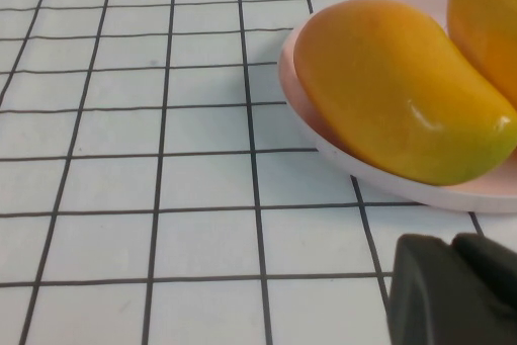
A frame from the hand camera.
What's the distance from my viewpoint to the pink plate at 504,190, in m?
0.29
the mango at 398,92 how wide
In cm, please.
7
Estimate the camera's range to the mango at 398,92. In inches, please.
10
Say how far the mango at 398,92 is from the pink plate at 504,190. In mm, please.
76
